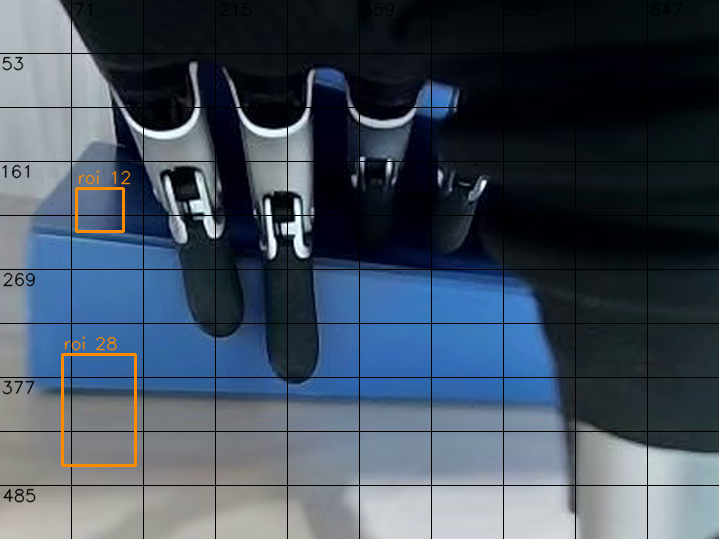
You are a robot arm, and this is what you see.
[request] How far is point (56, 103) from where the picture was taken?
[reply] 386 millimetres
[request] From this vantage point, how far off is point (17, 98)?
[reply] 380 millimetres
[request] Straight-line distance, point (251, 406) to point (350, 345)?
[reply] 37 millimetres
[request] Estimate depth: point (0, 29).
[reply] 367 millimetres
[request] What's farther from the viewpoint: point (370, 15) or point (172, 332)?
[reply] Point (172, 332)
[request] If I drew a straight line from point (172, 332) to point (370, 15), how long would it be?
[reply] 117 millimetres
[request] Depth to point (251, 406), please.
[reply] 173 millimetres
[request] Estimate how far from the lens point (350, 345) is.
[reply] 175 millimetres
